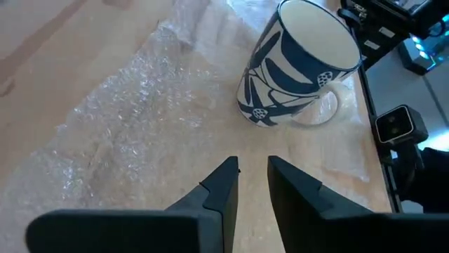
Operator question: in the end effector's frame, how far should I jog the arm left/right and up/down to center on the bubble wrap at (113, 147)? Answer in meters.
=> 0.102m left and 0.021m down
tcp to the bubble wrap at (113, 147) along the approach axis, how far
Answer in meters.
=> 0.070m
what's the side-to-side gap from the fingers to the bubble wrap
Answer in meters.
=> 0.102m left
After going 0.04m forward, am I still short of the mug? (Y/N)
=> Y
